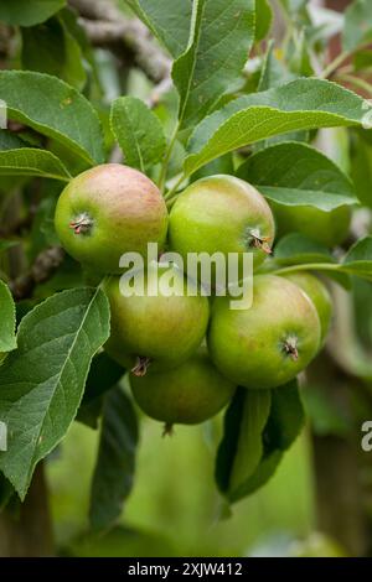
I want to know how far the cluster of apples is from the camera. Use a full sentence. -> Relative to the camera, the cluster of apples sits at a depth of 58.3 centimeters.
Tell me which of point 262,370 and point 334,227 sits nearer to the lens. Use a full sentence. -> Comparing point 262,370 and point 334,227, the smaller distance from the camera belongs to point 262,370.
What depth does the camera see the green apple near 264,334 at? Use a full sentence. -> The camera is separated from the green apple near 264,334 by 59.7 centimeters.
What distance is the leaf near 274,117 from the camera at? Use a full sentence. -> Along the camera's viewing axis, the leaf near 274,117 is 56.9 centimeters out.
